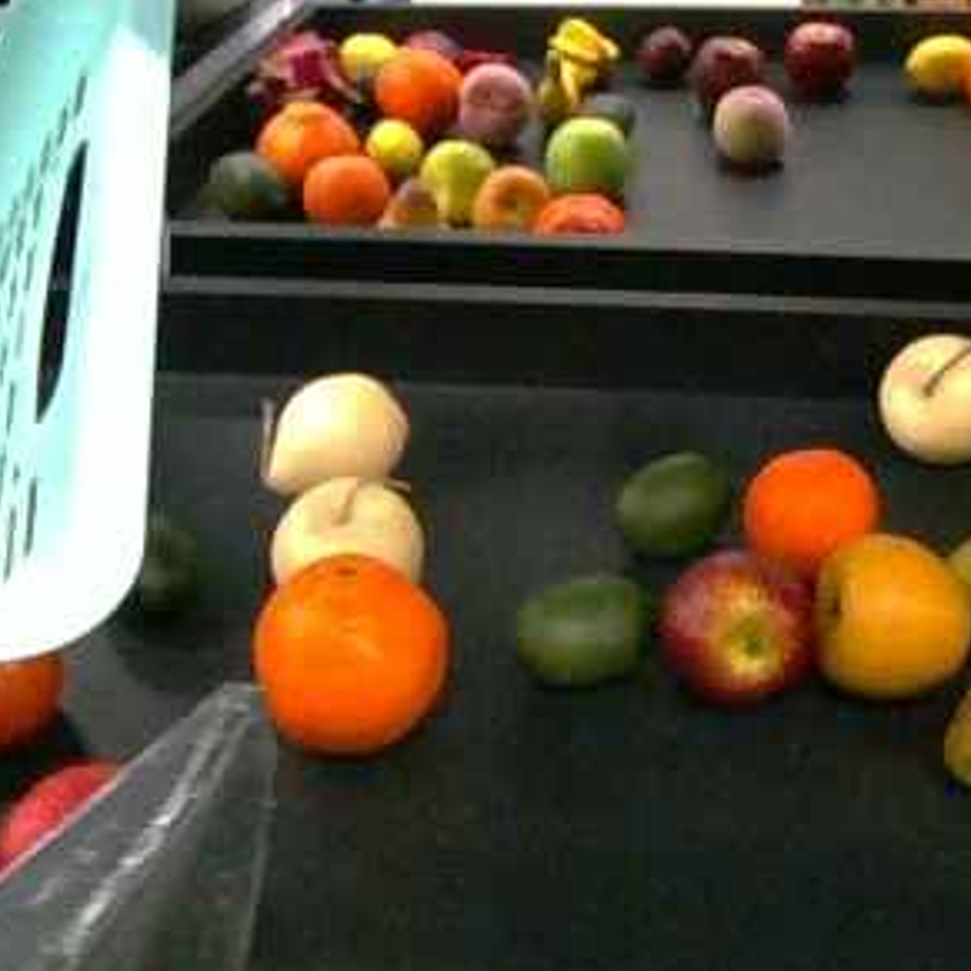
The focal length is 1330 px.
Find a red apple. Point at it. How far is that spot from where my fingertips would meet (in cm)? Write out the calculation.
Where the fingertips would meet: at (729, 739), depth ≈ 10.0 cm
Red apple: at (739, 622), depth ≈ 68.9 cm
Forward = object depth - fingertip depth = 68.9 - 10.0 = 58.9 cm
Right of the fingertips ≈ 5.1 cm
Down from the fingertips ≈ 7.2 cm
Straight-line distance = √(forward² + right² + down²) = √(58.9² + 5.1² + 7.2²) = 59.6 cm
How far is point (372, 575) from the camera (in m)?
0.668
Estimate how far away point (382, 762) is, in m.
0.681
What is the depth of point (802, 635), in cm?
69.9
